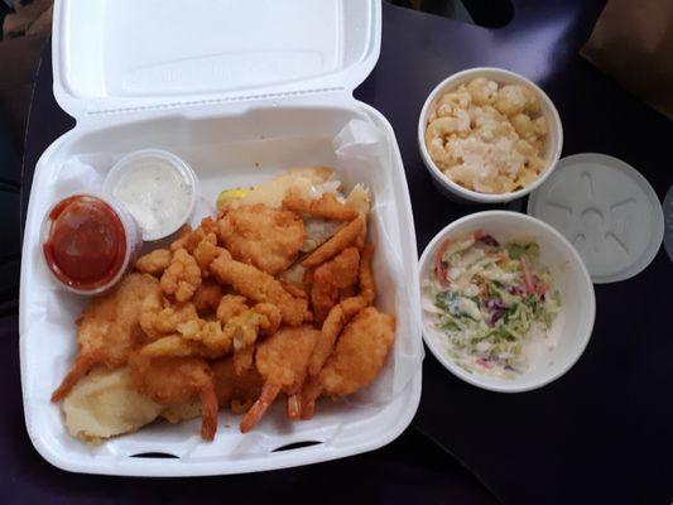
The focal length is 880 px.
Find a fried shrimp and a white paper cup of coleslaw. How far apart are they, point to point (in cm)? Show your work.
Fried shrimp: pixel (110, 328), depth ≈ 50.6 cm
White paper cup of coleslaw: pixel (565, 283), depth ≈ 50.8 cm
Offset in the image plane ≈ 26.2 cm
Depth offset = 50.8 − 50.6 = 0.2 cm
Distance = √(offset in the image plane² + depth offset²) = √(26.2² + 0.2²) = 26.2 cm
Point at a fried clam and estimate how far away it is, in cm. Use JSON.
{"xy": [220, 333], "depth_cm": 48.5}
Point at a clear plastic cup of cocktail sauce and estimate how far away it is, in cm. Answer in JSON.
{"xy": [89, 243], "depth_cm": 50.1}
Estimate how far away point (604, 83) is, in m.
0.553
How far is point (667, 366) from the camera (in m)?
0.513
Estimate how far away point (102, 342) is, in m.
0.505
